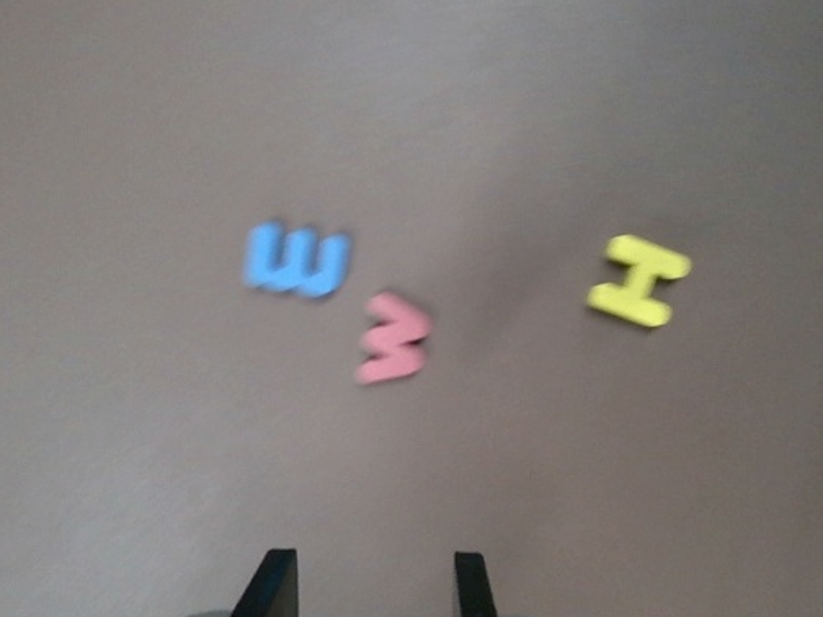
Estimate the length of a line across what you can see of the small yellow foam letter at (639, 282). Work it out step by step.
Physical span ~ 3.1 cm
Edges: (625, 318), (654, 244)
Apparent span = sqrt((654 - 625)**2 + (318 - 244)**2) = 79 px
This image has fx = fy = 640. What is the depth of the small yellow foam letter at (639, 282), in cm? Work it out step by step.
Depth = focal length * physical span / apparent span = 640 * 3.1 / 79 = 25.1 cm
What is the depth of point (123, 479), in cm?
27.0
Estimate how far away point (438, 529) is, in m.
0.274
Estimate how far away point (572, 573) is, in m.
0.277
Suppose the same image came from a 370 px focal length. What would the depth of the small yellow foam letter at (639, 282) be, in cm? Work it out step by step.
Depth = focal length * physical span / apparent span = 370 * 3.1 / 79 = 14.5 cm
